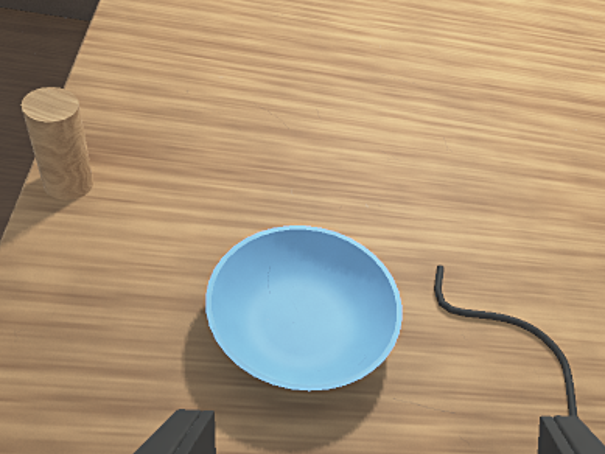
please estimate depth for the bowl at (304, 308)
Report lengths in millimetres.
389
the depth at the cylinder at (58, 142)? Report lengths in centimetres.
39.1
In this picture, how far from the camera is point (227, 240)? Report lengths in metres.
0.421
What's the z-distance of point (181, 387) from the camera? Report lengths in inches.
13.9
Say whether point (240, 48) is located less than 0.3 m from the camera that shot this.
no
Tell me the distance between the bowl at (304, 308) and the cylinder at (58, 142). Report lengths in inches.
6.5
